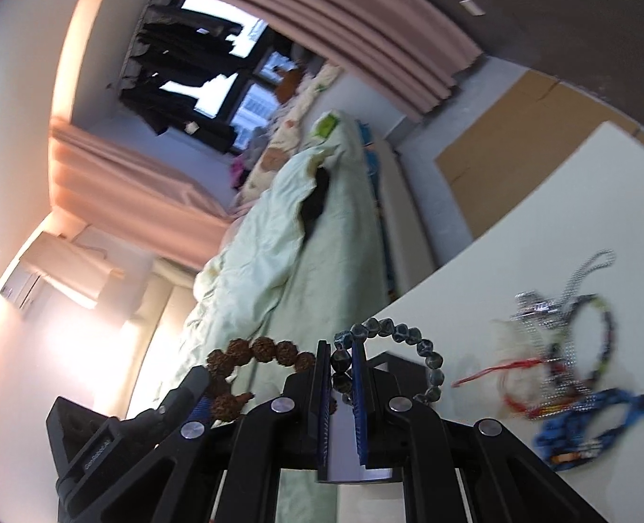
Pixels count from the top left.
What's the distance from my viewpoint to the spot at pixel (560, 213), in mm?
197
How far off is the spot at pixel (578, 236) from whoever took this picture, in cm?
17.4
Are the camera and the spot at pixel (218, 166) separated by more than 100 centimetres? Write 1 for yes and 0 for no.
1
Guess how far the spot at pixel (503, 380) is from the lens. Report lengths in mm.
190
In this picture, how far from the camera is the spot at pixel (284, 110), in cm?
205.0
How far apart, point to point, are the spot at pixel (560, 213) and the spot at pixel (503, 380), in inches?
6.3
